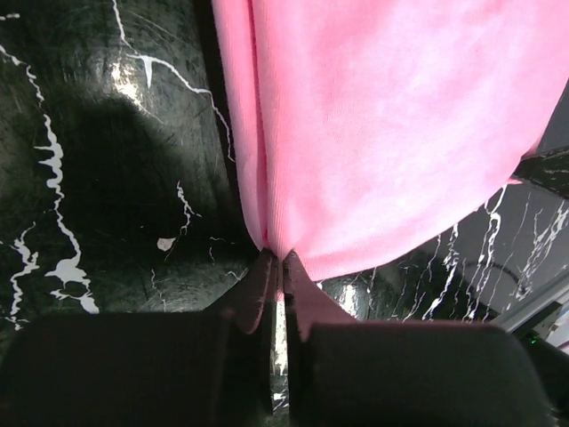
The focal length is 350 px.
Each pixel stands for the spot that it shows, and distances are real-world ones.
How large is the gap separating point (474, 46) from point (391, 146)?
58 mm

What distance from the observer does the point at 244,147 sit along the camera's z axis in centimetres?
12.0

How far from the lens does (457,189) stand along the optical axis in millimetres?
184

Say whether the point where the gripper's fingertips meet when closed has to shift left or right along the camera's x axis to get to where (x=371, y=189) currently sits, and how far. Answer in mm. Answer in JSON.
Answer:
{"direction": "right", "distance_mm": 39}

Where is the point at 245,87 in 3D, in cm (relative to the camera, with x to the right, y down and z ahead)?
(-1.3, -4.2, 11.2)

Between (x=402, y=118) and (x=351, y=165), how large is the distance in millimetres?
31

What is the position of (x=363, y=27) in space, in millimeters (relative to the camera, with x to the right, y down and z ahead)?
(27, -66, 121)

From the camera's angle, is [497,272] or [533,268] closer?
[497,272]

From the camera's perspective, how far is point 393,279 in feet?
0.719

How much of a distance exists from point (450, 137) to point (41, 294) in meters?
0.179

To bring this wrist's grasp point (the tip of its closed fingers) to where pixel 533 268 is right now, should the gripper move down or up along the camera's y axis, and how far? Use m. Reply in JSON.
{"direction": "down", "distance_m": 0.036}

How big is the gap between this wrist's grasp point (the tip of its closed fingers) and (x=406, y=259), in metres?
0.104

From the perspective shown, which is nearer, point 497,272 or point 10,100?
point 10,100

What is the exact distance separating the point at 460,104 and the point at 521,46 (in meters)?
0.047

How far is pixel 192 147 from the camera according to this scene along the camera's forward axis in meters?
0.116

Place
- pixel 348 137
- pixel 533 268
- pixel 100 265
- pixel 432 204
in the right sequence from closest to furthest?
1. pixel 100 265
2. pixel 348 137
3. pixel 432 204
4. pixel 533 268

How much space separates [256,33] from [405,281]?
0.180m

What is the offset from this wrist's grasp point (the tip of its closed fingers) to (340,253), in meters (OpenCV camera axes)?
(0.026, -0.003, 0.007)

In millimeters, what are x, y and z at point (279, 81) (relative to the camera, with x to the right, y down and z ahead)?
(-2, -44, 112)

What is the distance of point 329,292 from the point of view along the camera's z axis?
0.318ft

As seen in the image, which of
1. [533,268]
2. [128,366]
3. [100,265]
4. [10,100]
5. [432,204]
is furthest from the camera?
[533,268]

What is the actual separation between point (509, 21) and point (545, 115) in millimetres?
81

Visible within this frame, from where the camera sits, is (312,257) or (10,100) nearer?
(10,100)

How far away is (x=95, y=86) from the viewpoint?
9.5 centimetres

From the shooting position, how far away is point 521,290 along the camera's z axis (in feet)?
1.218

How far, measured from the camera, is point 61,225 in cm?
10.4

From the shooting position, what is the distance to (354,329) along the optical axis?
41mm
